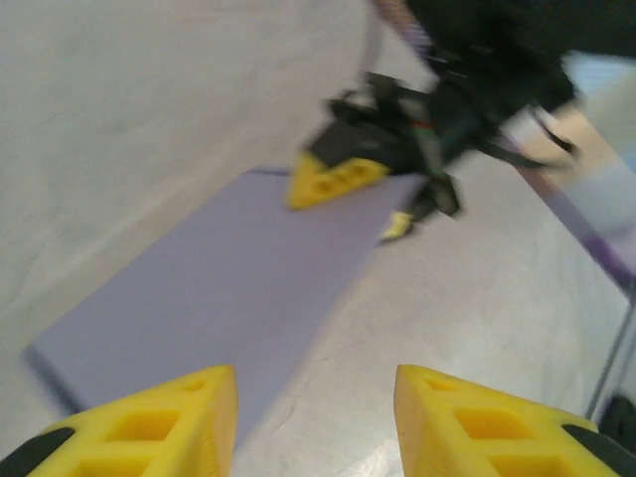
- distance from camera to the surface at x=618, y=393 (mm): 451
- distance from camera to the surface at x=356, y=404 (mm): 330
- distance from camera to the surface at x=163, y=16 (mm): 414
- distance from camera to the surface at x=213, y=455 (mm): 74
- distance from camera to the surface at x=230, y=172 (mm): 370
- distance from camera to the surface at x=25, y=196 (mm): 295
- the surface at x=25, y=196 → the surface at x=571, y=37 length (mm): 378
